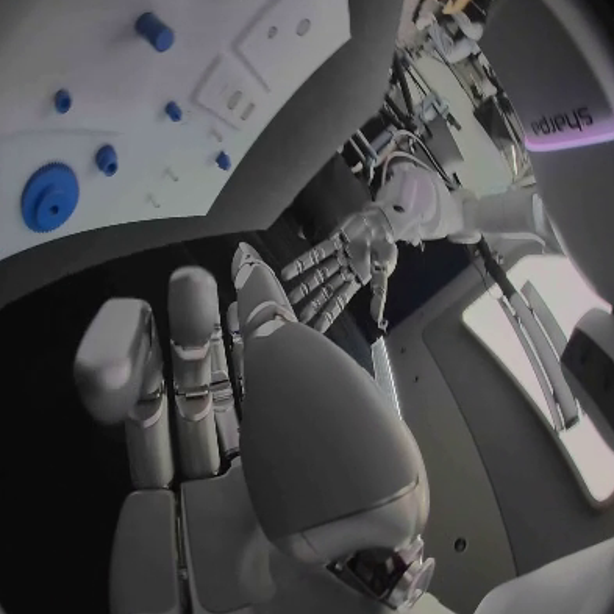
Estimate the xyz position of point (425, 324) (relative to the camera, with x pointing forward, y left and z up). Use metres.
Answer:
(2.669, -1.644, -0.161)

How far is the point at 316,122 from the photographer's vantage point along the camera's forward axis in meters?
0.416

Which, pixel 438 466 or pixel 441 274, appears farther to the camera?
pixel 441 274

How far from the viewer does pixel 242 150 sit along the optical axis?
1.000ft

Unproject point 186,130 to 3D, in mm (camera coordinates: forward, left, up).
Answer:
(184, 130, 165)

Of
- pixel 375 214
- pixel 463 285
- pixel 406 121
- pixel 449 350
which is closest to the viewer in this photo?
pixel 375 214

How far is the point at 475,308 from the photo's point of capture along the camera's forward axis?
2.032 meters

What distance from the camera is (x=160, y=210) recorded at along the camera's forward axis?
241 millimetres

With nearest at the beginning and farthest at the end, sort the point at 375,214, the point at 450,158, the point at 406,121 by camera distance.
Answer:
the point at 375,214 < the point at 406,121 < the point at 450,158

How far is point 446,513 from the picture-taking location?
3.081 ft

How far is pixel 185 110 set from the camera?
162 mm

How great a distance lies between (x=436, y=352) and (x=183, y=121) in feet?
8.538

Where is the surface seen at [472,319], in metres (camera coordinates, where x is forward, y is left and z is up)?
(1.971, -1.865, -0.068)

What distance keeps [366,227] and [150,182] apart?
0.316 metres

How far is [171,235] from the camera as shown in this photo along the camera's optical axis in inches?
12.43

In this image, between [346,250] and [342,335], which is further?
[342,335]

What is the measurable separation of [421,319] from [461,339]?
0.846 metres

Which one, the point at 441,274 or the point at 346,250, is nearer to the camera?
the point at 346,250

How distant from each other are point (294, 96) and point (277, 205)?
1.306 ft

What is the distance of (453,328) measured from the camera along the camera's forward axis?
218.5 centimetres

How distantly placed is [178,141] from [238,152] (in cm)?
12.6

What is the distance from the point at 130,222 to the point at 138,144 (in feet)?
0.325

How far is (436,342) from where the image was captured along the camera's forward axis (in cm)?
224.5
